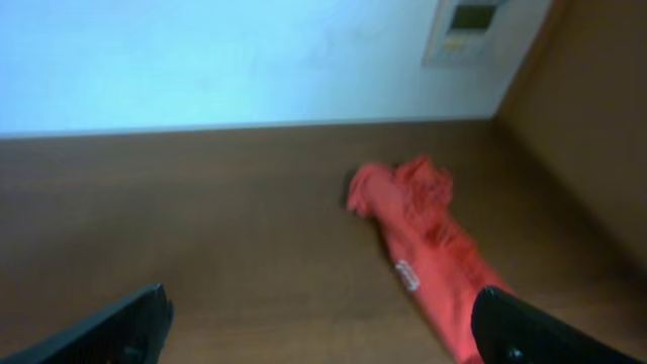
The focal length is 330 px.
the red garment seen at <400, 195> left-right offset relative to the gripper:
Right: 12.2 cm
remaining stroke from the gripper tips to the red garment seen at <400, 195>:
38.7 cm
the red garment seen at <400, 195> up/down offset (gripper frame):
Down: 16.3 cm
